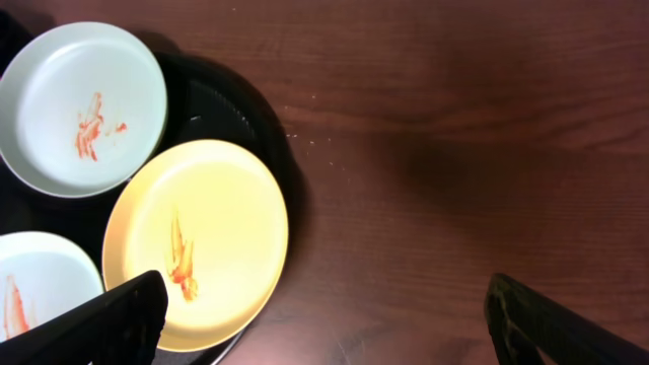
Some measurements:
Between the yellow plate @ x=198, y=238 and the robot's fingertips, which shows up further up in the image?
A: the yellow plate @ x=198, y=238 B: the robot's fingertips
A
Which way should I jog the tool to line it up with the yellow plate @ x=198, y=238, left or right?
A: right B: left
B
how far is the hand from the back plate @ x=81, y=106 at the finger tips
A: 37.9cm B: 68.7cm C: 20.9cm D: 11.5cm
A
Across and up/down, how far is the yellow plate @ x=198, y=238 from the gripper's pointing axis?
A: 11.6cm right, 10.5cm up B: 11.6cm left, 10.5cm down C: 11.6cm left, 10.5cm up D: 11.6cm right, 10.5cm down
B
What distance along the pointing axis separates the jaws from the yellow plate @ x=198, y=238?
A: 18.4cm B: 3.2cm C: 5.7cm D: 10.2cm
A
